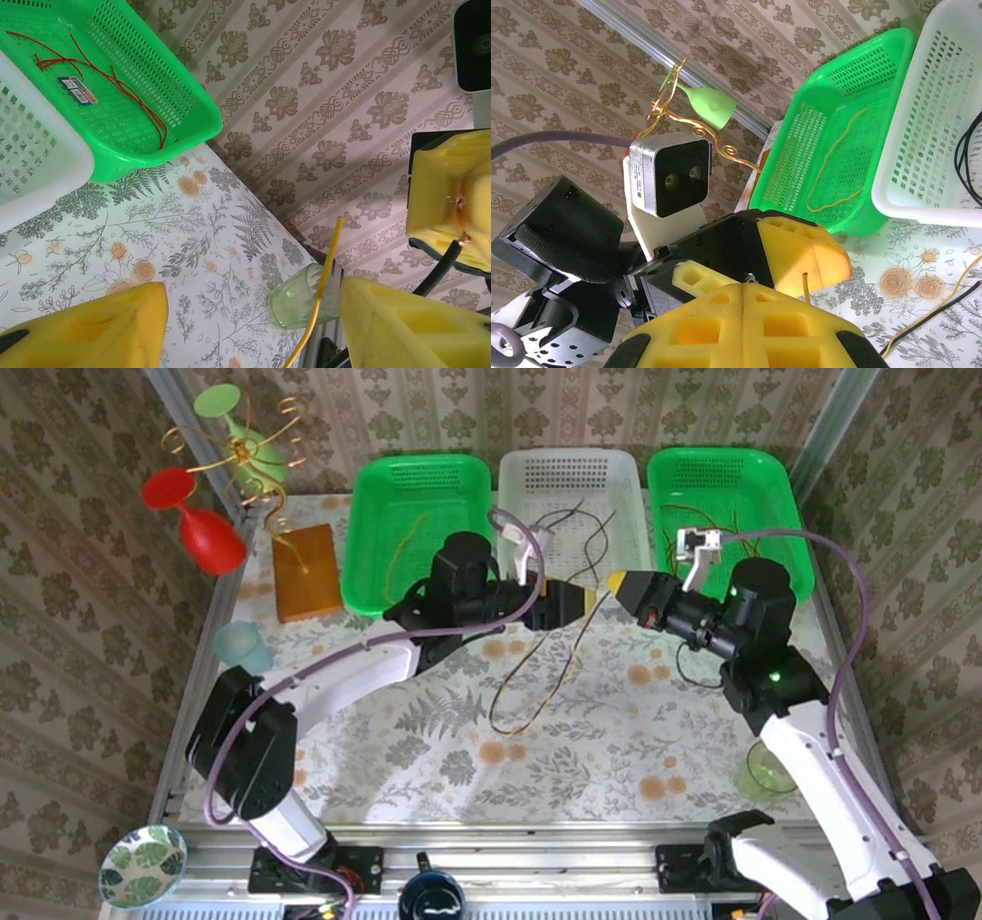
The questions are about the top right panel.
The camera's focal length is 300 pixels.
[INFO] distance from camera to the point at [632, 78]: 803 mm.
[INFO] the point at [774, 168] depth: 608 mm.
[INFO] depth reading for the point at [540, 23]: 703 mm.
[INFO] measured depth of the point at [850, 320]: 406 mm.
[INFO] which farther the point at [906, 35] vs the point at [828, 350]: The point at [906, 35].
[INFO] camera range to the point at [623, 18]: 766 mm.
